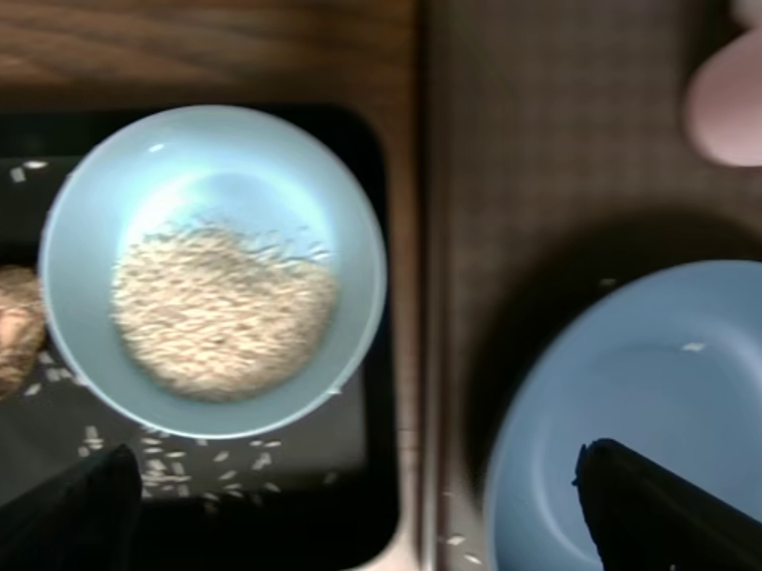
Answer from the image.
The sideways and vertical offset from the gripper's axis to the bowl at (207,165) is 64 millimeters left and 23 millimeters up.
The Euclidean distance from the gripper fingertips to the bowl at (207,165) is 161 millimeters.
